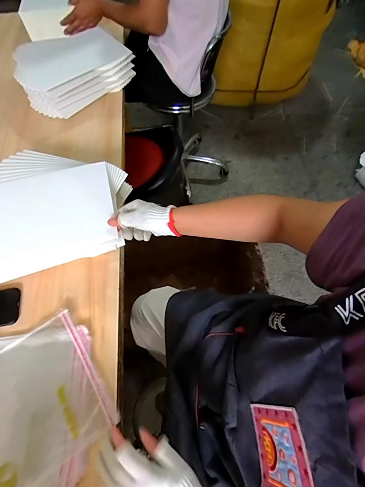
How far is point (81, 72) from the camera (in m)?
0.75
